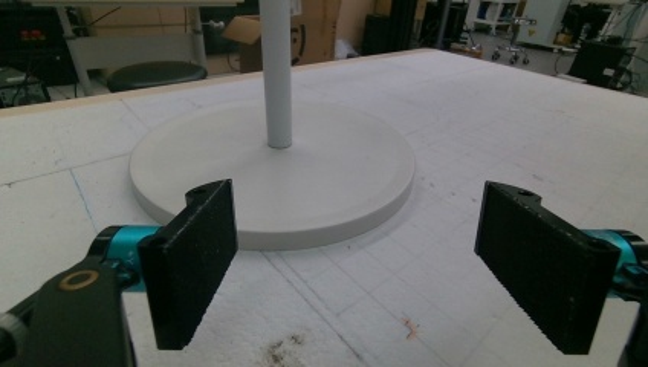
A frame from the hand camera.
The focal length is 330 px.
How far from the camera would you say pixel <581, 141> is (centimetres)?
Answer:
33.6 cm
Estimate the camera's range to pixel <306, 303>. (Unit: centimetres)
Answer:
15.2 cm
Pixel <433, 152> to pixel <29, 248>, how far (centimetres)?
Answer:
28.4 cm
